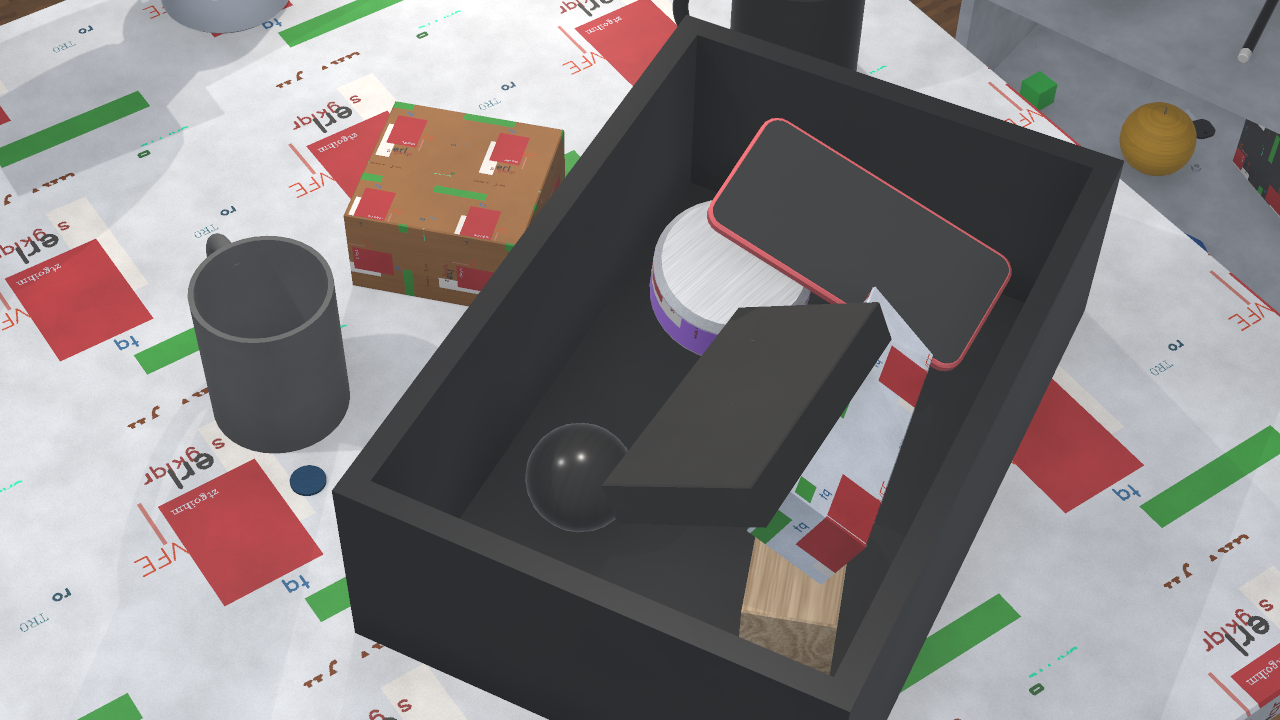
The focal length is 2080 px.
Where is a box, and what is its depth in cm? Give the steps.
Pixel: (447, 200)
Edges: (435, 299), (469, 114)
Span in the image = √((469 − 435)² + (299 − 114)²) = 188 px
Real span ≈ 11.1 cm
Distance = focal length × real span / span in the image = 2080 × 11.1 / 188 = 122.8 cm
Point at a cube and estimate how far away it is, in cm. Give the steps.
Pixel: (790, 609)
Edges: (744, 597), (838, 614)
Span in the image = √((838 − 744)² + (614 − 597)²) = 96 px
Real span ≈ 4.6 cm
Distance = focal length × real span / span in the image = 2080 × 4.6 / 96 = 99.7 cm
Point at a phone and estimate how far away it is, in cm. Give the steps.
Pixel: (858, 238)
Edges: (736, 166), (984, 321)
Span in the image = √((984 − 736)² + (321 − 166)²) = 292 px
Real span ≈ 15.2 cm
Distance = focal length × real span / span in the image = 2080 × 15.2 / 292 = 108.3 cm
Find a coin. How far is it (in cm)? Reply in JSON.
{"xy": [308, 480], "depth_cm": 111.6}
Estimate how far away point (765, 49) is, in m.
1.17
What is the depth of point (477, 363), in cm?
104.2
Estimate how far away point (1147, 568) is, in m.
1.09
